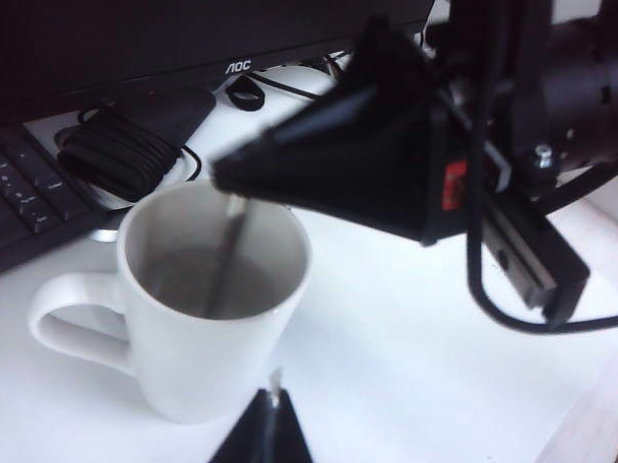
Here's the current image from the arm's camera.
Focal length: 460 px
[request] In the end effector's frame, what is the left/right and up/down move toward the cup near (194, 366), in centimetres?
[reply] Go 4.6 cm left and 7.3 cm down.
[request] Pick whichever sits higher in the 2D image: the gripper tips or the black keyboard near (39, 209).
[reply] In the 2D image, the black keyboard near (39, 209) appears higher than the gripper tips.
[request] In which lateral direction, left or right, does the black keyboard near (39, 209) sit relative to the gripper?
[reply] Confirmed: left.
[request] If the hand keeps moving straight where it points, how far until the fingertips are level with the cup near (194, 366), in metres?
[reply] 0.080 m.
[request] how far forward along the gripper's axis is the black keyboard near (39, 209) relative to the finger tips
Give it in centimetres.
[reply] About 19.7 cm along the axis.
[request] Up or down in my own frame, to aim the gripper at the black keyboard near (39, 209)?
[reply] Shift down.
